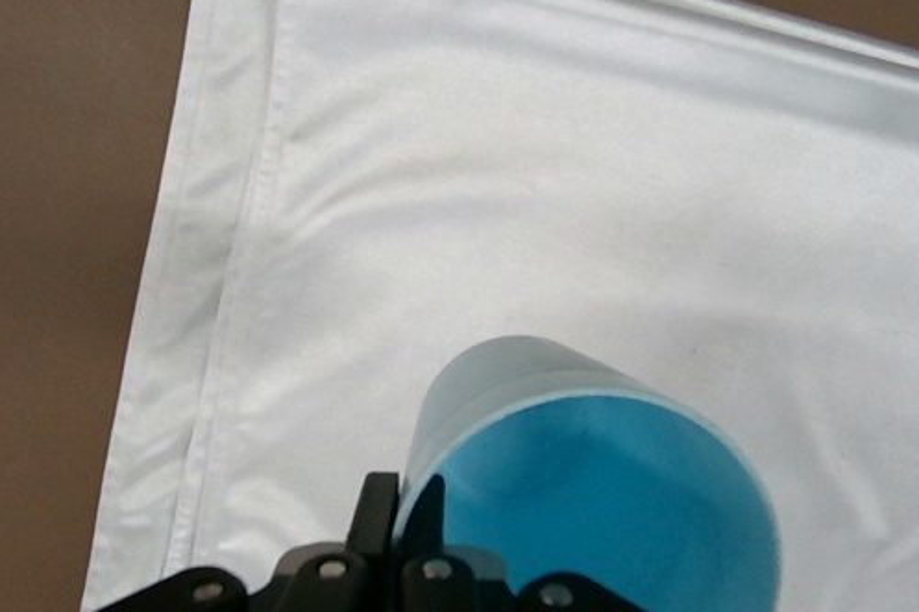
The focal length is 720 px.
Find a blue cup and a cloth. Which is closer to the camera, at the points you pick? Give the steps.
Blue cup: pixel (575, 470), depth ≈ 21.1 cm
Cloth: pixel (452, 137), depth ≈ 35.3 cm
Comparison: 21.1 < 35.3
Closer: blue cup
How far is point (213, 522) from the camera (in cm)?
38.2
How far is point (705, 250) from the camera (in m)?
0.37
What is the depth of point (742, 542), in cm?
15.2
